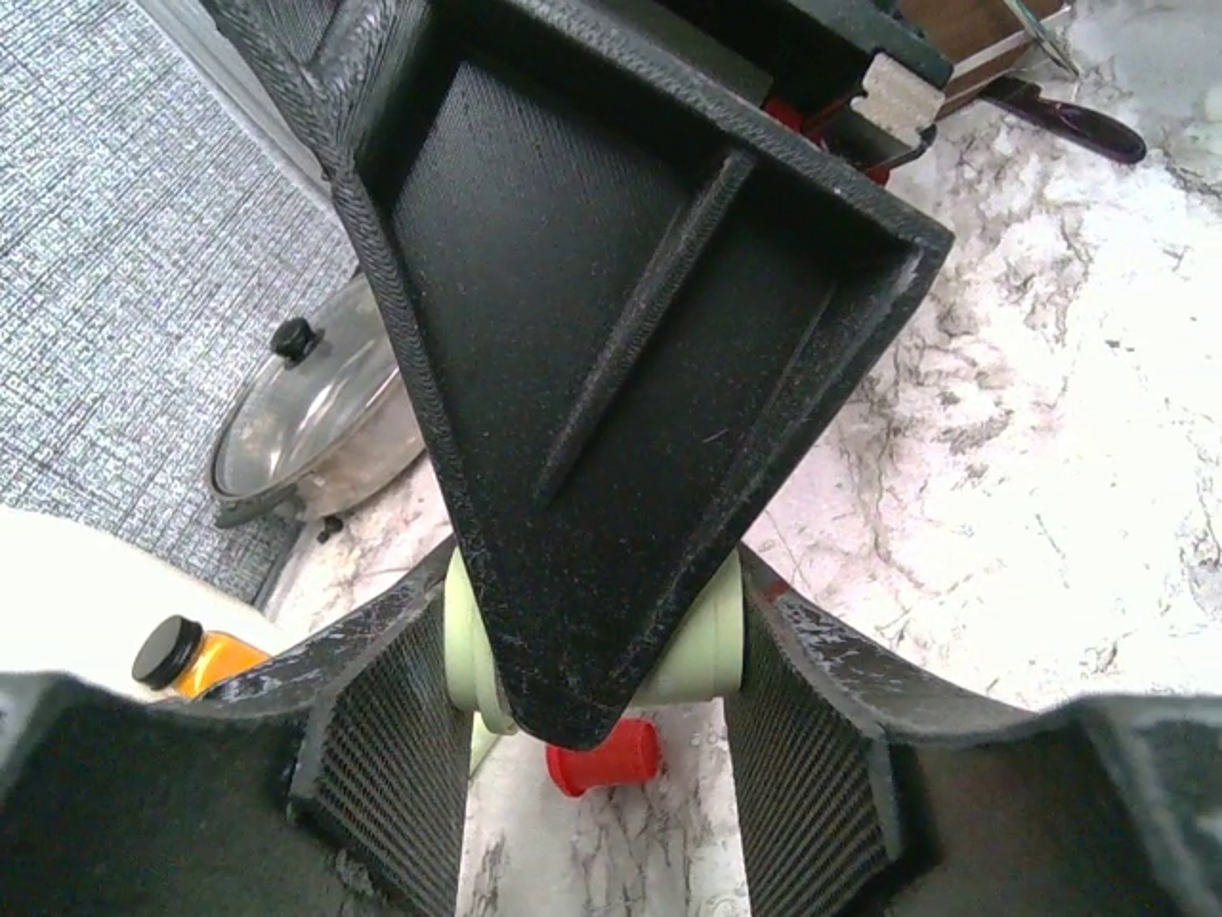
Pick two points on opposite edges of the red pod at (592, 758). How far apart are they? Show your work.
Physical size ≈ 4.8 cm
Edges: (548, 768), (658, 745)
Size in pixels = √((658 − 548)² + (768 − 745)²) = 112 px
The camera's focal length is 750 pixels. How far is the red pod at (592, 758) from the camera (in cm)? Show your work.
Depth = focal length × physical size ÷ size in pixels = 750 × 4.8 ÷ 112 = 32.1 cm
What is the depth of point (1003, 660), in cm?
27.4
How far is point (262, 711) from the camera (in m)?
0.064
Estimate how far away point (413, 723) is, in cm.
8.9
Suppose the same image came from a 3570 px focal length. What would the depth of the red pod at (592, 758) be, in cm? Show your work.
Depth = focal length × physical size ÷ size in pixels = 3570 × 4.8 ÷ 112 = 153.0 cm
